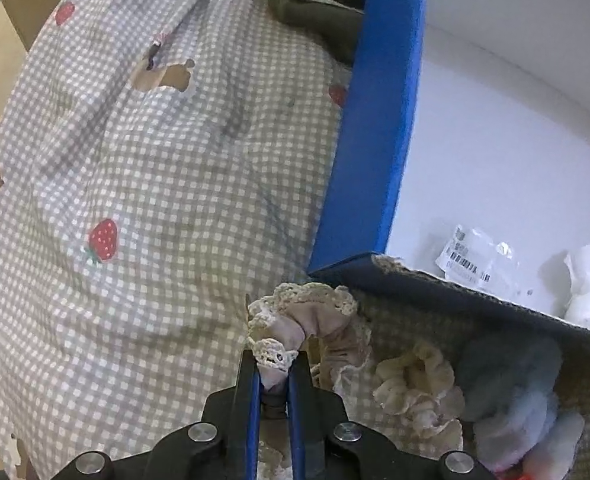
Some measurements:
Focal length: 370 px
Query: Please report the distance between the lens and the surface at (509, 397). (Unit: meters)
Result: I'd say 0.144 m.
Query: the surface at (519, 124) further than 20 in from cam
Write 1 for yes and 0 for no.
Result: 0
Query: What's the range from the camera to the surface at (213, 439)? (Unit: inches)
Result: The depth is 2.8 in.
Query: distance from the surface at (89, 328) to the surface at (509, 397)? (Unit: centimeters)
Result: About 21.8 cm, straight-line.
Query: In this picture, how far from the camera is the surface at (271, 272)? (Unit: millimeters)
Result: The surface at (271, 272) sits about 193 mm away.
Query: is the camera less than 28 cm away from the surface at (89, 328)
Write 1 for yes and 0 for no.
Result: 1
